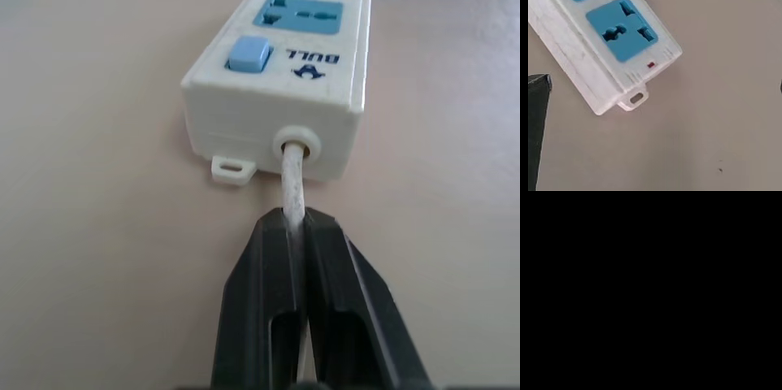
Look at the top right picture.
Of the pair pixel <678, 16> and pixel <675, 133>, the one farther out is pixel <678, 16>.
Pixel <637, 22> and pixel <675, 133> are 7.3 cm apart.
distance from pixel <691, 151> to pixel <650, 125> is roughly 3.1 cm
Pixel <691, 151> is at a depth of 24.3 cm.
